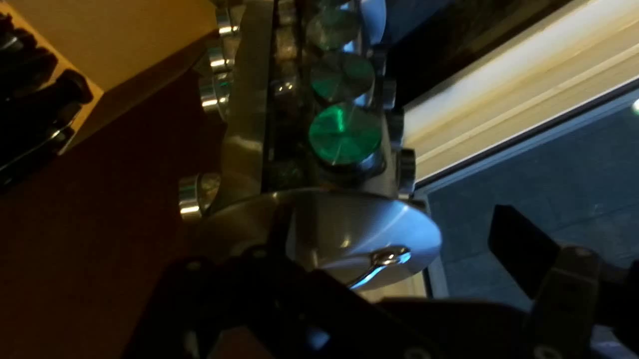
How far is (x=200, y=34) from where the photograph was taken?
40.8cm

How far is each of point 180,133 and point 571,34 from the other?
18.88 inches

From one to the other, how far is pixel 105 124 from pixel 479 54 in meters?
0.476

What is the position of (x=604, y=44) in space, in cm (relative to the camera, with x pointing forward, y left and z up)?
(42.7, -32.9, 16.0)

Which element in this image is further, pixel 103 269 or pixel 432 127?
pixel 432 127

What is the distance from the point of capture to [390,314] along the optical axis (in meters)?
0.082

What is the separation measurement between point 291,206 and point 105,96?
0.782 feet

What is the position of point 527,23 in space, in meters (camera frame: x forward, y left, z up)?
(0.454, -0.254, 0.195)

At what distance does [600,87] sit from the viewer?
1.415 feet

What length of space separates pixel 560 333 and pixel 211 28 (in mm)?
447

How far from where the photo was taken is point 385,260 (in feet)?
0.579

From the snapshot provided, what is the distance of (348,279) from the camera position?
193mm

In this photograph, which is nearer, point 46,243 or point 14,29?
point 14,29

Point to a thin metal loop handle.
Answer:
[390,256]

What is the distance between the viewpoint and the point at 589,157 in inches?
19.20

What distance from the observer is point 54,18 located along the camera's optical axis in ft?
0.941

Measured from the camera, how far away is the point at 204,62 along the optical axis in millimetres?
527

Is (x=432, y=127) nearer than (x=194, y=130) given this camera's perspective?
No
